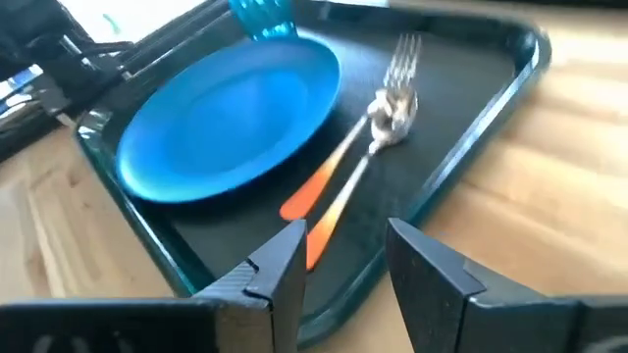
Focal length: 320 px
**Question:** Should you shift left or right to be lined up with the cup?
**Answer:** left

**Question:** Ignoring left-right and up-down, how far ahead of the fingers along the gripper's axis is the cup? No need to be exact. Spell it out.
**Answer:** thirty-six centimetres

**Question:** Figure out if the end effector must move up or down in its own image frame to point at the cup.
**Answer:** up

